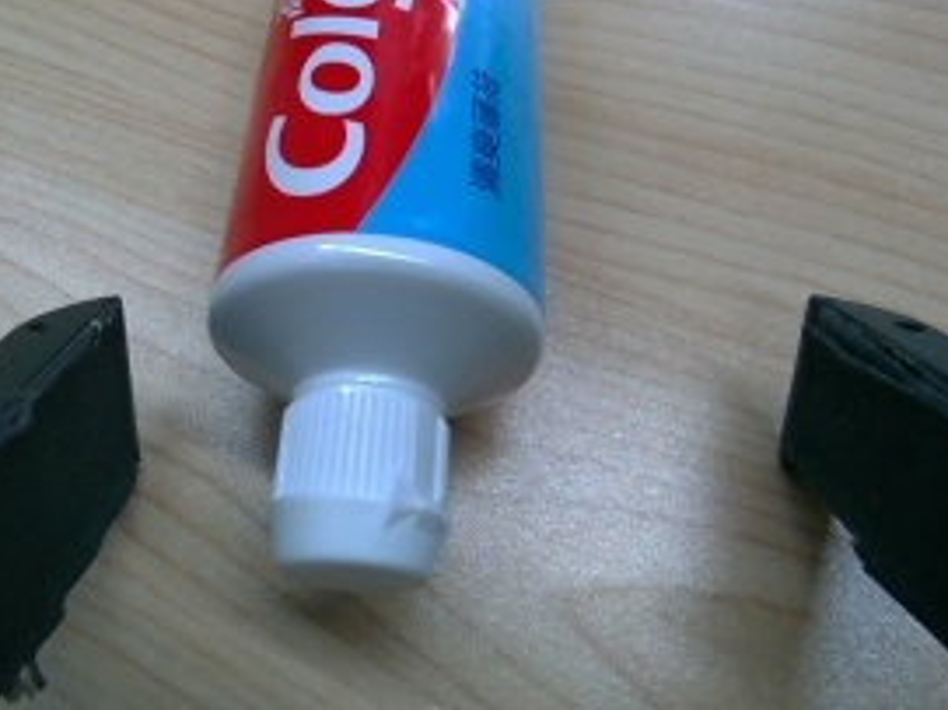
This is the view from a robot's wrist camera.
With the gripper opened to 33 mm, will the white cap seen at (362, 442) fit between the fingers?
[a] No [b] Yes
b
please estimate depth for the white cap seen at (362, 442)
[a] 184 mm [b] 73 mm [c] 46 mm [d] 116 mm
b
